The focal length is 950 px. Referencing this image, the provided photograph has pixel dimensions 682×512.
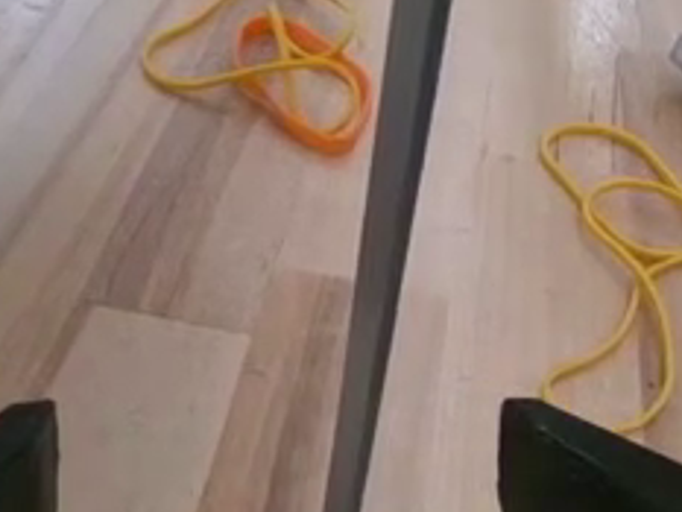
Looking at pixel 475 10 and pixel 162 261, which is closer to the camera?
pixel 162 261

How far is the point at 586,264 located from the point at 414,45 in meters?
0.172

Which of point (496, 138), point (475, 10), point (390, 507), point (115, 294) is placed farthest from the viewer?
point (475, 10)

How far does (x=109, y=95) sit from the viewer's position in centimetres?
30.6

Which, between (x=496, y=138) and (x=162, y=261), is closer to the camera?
(x=162, y=261)

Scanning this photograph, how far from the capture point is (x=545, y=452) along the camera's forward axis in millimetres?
97

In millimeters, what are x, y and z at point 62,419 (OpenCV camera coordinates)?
(-64, 38, 209)

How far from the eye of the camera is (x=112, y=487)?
7.79 inches

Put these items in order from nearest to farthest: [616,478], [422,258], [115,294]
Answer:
1. [616,478]
2. [115,294]
3. [422,258]

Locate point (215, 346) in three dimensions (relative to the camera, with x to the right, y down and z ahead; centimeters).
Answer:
(-3.2, 2.2, 23.1)

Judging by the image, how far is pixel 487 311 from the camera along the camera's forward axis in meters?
0.249

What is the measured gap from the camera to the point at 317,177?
0.284 metres

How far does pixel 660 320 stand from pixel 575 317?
0.021m

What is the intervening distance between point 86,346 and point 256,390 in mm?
44

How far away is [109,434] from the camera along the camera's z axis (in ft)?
0.682

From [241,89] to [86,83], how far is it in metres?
0.052

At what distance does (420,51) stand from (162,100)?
214mm

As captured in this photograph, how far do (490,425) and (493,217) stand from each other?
75mm

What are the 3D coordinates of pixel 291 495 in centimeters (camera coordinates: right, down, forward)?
(-1.1, 5.1, 20.2)

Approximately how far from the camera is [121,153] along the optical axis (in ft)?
0.927

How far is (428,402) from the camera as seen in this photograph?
0.737ft

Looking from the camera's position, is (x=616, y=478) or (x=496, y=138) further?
(x=496, y=138)

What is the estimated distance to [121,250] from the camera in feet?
0.828
